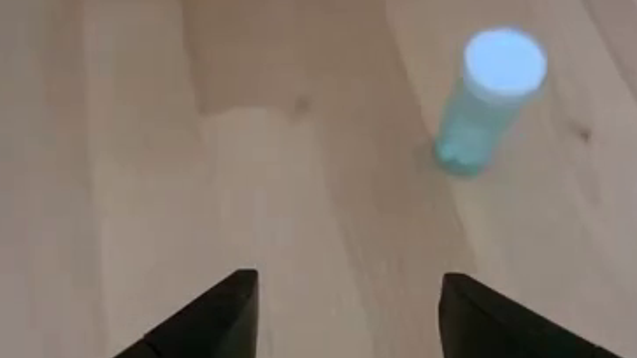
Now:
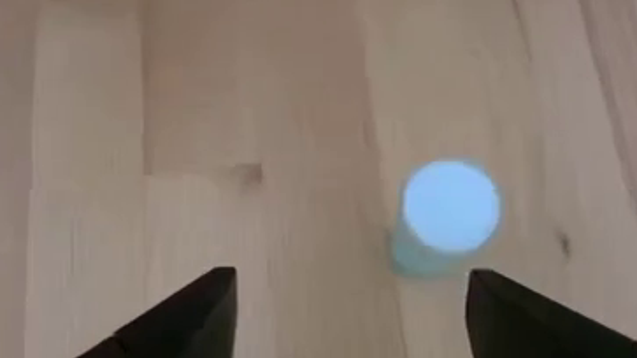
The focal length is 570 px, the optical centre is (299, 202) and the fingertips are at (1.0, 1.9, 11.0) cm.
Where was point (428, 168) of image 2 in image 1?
[480, 38]
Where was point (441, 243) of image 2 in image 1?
[502, 85]
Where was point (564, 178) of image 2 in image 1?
[571, 81]
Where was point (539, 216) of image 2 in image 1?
[556, 115]
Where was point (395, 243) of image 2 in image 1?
[443, 141]
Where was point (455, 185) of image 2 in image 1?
[507, 45]
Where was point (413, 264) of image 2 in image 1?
[467, 154]
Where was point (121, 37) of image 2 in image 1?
[162, 8]
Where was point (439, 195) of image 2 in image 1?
[496, 53]
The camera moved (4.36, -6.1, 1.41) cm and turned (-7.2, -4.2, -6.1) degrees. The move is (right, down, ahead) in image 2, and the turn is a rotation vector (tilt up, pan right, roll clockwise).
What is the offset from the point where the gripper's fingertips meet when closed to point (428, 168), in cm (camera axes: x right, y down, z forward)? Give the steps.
Match in image 1: (480, 38)
Lens distortion: small
With the camera's turn undone = (480, 38) rotated by (7.2, 4.2, 6.1) degrees = (558, -24)
Disparity in y = -24 − 168 = -192 px
Pixels from centre = -24 − 202 = -226 px
Depth = (focal length × move down − pixels from centre × move ahead) / disparity = (570 × (-6.1) − (-226) × 1.41) / (-192) = (-3477 − (-318.66)) / (-192) = -3158.34 / (-192) = 16.4 cm
Right of the camera = (x − centre x) × depth / focal length = (428 − 299) × 16.4 / 570 = 3.7 cm
Down from the camera = (y − centre y) × depth / focal length = (168 − 202) × 16.4 / 570 = -1.0 cm
Offset = (right, down, depth) − fingertips = (3.7, -1.0, 16.4) − (1.0, 1.9, 11.0) = (2.7, -2.9, 5.4) cm
Is that point where the fingertips would close? no
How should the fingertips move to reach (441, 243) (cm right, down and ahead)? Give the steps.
Match in image 1: (502, 85)
Lens distortion: small
With the camera's turn undone = (502, 85) rotated by (7.2, 4.2, 6.1) degrees = (574, 30)
Disparity in y = 30 − 243 = -213 px
Pixels from centre = 30 − 202 = -172 px
Depth = (focal length × move down − pixels from centre × move ahead) / disparity = (570 × (-6.1) − (-172) × 1.41) / (-213) = (-3477 − (-242.52)) / (-213) = -3234.48 / (-213) = 15.2 cm
Right of the camera = (x − centre x) × depth / focal length = (441 − 299) × 15.2 / 570 = 3.8 cm
Down from the camera = (y − centre y) × depth / focal length = (243 − 202) × 15.2 / 570 = 1.1 cm
Offset = (right, down, depth) − fingertips = (3.8, 1.1, 15.2) − (1.0, 1.9, 11.0) = (2.8, -0.8, 4.2) cm
Is that point where the fingertips would close? no
